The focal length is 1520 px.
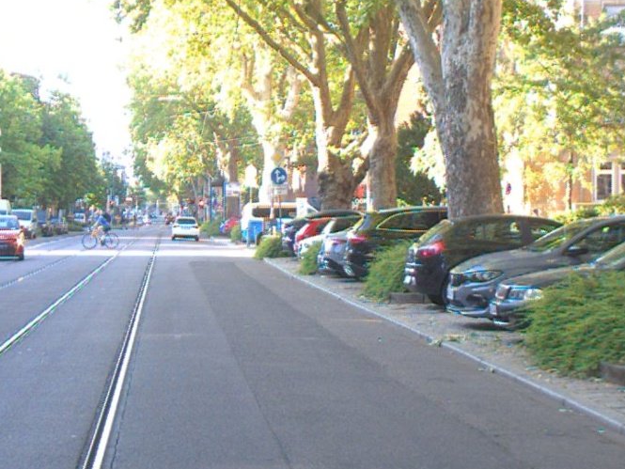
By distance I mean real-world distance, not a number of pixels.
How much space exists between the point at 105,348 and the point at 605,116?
46.3 m

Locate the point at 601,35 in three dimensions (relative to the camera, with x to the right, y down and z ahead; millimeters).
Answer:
(13485, -8876, 72098)

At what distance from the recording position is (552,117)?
236ft

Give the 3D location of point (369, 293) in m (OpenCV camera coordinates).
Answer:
(1.10, 1.10, 29.75)

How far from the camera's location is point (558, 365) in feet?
50.2

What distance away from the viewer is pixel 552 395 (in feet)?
45.6

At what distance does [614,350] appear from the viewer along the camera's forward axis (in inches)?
565

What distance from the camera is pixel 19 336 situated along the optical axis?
18.9 meters

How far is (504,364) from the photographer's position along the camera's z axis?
16022 mm

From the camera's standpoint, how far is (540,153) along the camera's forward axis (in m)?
72.4

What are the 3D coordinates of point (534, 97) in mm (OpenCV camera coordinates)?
(9267, -5508, 64595)

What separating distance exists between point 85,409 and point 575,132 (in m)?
50.0

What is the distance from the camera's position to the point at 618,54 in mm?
59987

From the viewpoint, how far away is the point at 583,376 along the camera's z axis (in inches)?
567
